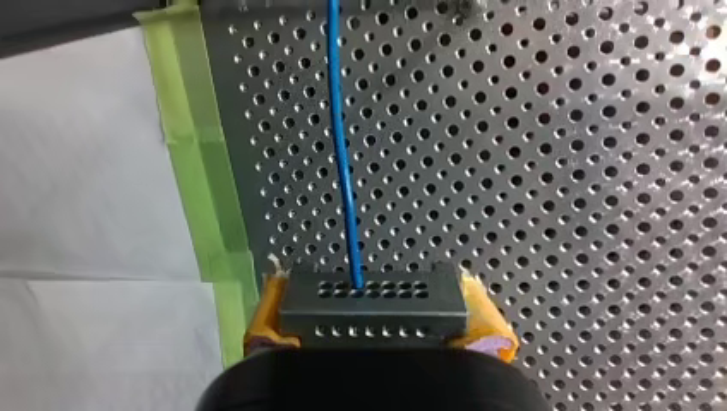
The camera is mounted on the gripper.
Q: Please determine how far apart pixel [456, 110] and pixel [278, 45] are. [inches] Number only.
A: 5.4
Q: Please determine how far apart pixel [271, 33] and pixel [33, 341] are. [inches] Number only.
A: 15.5
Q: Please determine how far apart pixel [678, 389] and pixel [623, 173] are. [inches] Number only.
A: 6.6
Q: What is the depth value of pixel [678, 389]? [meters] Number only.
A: 0.378
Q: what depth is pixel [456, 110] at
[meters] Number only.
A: 0.358
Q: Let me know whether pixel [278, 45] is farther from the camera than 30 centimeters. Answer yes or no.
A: Yes.
